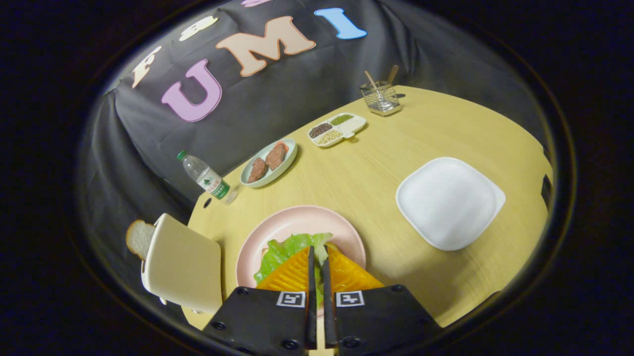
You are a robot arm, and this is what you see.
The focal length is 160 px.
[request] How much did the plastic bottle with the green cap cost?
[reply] The photo can't tell
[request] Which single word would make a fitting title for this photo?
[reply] Sandwich
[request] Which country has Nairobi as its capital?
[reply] Kenya
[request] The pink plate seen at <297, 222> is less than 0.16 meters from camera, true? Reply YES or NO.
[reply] NO.
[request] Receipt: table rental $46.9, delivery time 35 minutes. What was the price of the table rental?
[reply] $46.9
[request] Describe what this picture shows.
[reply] A fisheye view shows a black gripper over a light-coloured table set with plates, food and a bottle, with colourful letters on a dark cloth backdrop.
